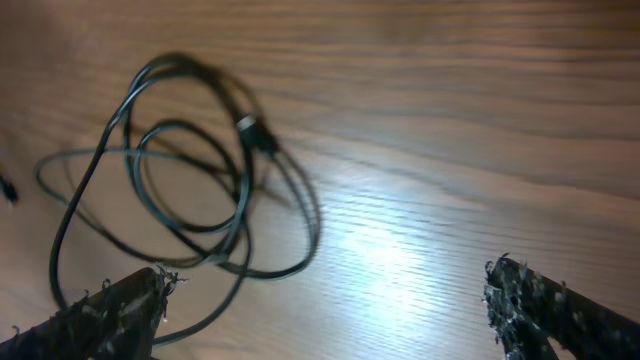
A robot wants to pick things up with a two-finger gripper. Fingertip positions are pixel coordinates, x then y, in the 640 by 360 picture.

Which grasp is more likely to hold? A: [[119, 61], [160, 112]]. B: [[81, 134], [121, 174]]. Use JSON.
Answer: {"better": "B", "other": "slips"}

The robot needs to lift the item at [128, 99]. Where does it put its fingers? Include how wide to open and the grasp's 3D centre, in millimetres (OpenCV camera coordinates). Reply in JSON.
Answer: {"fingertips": [[98, 130], [120, 154]], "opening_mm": 29, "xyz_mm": [-179, -31, 277]}

